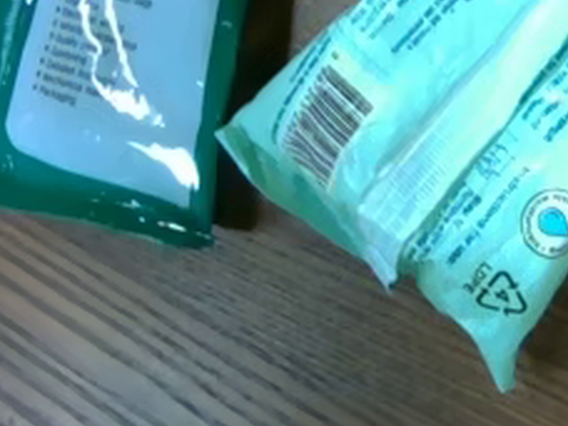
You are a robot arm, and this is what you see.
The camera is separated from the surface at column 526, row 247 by 14.0 centimetres.
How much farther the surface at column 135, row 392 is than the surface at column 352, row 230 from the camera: 7.0 centimetres.
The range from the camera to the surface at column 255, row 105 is 17.4 centimetres.
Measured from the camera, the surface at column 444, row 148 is 14.7 centimetres away.
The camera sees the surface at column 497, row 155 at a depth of 14.2 centimetres.
